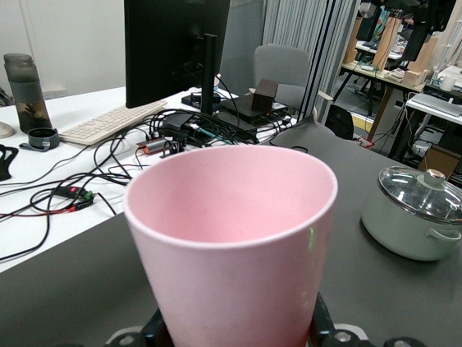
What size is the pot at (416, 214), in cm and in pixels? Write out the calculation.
Real size ≈ 21.7 cm
Edge pixels: (392, 251), (440, 172)
Size in the image = √((440 - 392)² + (251 - 172)²) = 92 px
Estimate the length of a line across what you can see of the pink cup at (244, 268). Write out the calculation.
Real size ≈ 5.7 cm
Edge pixels: (138, 249), (319, 283)
Size in the image = √((319 - 138)² + (283 - 249)²) = 184 px
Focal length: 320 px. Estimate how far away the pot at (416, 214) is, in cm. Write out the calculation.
Depth = focal length · real size / size in the image = 320 · 21.7 / 92 = 75.5 cm
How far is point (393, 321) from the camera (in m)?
0.618
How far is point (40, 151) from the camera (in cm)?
87.7
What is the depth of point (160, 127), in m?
1.032
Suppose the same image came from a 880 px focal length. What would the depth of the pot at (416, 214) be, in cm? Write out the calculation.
Depth = focal length · real size / size in the image = 880 · 21.7 / 92 = 207.6 cm
